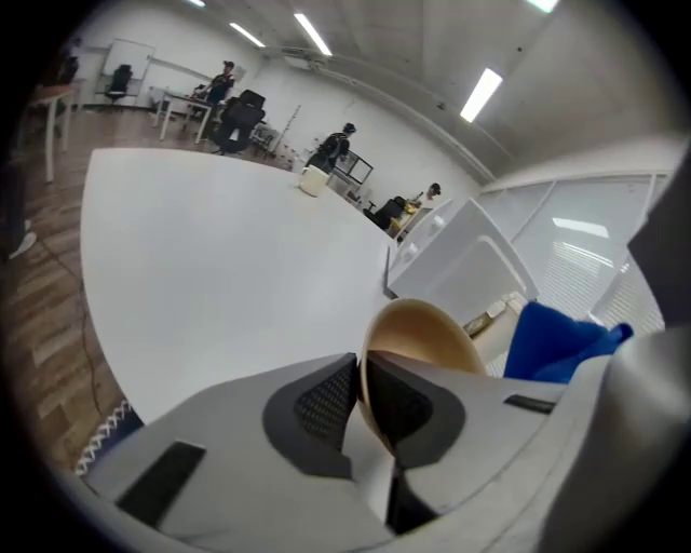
For this image, determine the depth of the spot at column 308, row 251. I need it in feet. No need to be exact. Number only.
1
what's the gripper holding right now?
it's gripping the rim of a tan, cup-like object.
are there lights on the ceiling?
yes, there are several bright lights up on the ceiling.
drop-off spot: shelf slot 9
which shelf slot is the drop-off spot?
the drop-off spot is shelf slot 9.
Depth difference? the spot at column 427, row 185 vs. the spot at column 427, row 328. I need it in feet. No need to be exact. Number only.
9
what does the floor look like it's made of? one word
wood
camera to the spot at column 382, row 166 distance pls
I need it in feet. No need to be exact. Number only.
10
How far from the camera would you say the spot at column 469, row 177 is (feet)? No need to be exact. Number only.
9
